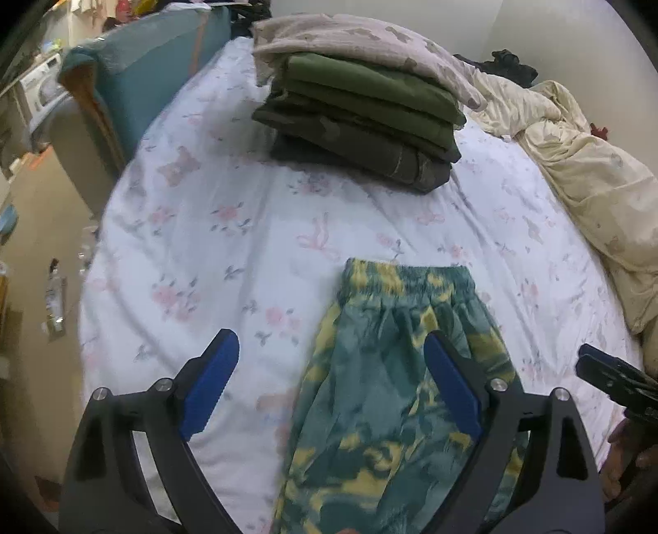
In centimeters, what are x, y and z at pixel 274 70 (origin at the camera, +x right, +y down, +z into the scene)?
(-6.8, -24.0, 24.0)

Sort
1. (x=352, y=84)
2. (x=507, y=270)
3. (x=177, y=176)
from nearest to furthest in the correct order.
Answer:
(x=352, y=84) → (x=177, y=176) → (x=507, y=270)

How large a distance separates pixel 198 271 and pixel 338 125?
0.753ft

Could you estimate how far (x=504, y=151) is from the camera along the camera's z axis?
51.7cm

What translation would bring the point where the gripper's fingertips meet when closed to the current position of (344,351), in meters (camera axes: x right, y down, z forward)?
(0.012, 0.038, 0.074)

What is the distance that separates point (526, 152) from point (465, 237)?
56.9 cm

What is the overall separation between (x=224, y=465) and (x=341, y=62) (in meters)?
0.412

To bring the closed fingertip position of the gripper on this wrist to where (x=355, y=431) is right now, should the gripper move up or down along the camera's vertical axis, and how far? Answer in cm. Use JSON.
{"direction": "down", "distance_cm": 9.8}

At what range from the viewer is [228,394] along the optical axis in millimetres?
178

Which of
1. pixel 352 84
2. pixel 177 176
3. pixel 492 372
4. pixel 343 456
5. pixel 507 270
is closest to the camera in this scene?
pixel 343 456

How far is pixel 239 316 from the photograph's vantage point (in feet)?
0.707

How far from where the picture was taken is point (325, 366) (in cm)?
19.8

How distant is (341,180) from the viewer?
329 millimetres

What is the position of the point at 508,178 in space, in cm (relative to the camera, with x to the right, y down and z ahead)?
(40.1, -19.3, 43.9)

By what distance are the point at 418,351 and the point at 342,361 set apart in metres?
0.068

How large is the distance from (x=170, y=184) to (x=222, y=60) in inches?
21.60

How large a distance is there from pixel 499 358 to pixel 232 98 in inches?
22.06

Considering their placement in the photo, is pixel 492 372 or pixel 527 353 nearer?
pixel 492 372

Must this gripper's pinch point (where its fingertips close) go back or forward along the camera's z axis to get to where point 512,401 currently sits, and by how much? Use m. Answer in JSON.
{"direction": "back", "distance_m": 0.075}

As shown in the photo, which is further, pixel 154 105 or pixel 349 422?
pixel 154 105

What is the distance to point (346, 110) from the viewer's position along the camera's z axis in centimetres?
26.6

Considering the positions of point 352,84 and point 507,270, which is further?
point 507,270

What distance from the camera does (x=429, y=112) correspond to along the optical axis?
266 millimetres

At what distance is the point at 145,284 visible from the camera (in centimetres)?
20.5

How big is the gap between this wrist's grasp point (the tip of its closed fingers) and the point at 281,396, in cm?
10.2

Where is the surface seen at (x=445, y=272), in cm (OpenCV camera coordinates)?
(12.6, 0.9, 25.6)

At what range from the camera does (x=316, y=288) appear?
0.246 m
